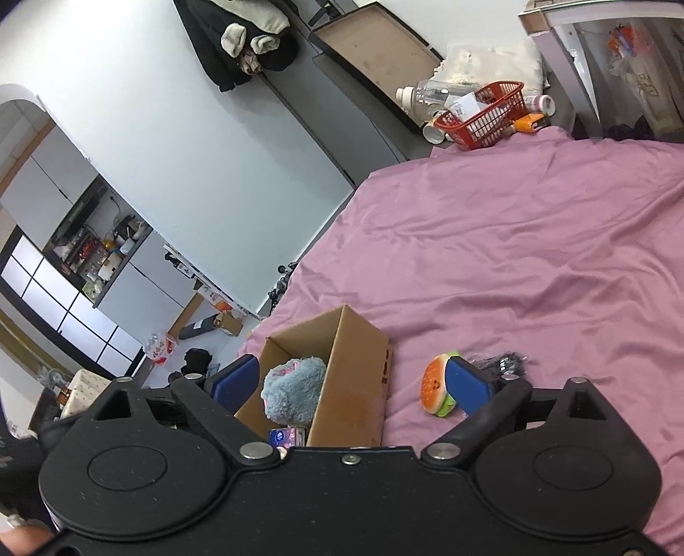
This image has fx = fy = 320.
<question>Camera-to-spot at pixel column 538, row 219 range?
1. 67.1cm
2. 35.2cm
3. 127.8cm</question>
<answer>2.</answer>
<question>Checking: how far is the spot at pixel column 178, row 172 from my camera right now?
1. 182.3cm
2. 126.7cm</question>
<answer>2.</answer>
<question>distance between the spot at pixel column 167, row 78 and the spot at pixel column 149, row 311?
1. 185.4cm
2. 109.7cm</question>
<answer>1.</answer>
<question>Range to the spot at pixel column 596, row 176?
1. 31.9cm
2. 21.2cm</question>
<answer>1.</answer>
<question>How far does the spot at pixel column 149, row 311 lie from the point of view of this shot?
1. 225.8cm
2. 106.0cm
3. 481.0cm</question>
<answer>1.</answer>
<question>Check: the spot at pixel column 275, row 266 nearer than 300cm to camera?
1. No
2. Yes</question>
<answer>2.</answer>
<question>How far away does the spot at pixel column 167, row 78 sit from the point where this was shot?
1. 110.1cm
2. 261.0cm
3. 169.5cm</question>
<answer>1.</answer>
